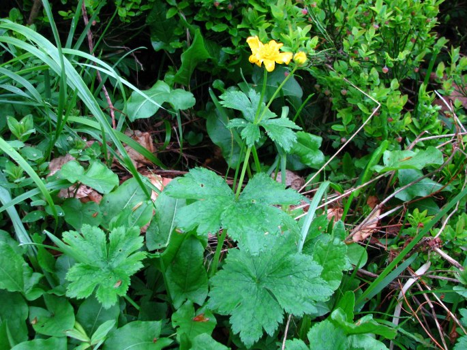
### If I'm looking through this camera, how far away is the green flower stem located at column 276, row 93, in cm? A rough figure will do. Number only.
45

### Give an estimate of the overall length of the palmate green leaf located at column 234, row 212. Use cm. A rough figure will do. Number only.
9

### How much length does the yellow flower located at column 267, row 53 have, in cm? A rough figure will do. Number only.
3

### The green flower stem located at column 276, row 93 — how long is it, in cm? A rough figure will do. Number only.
5

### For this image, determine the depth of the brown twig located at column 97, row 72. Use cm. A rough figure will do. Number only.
67

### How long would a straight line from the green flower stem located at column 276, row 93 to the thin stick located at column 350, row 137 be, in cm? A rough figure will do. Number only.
23

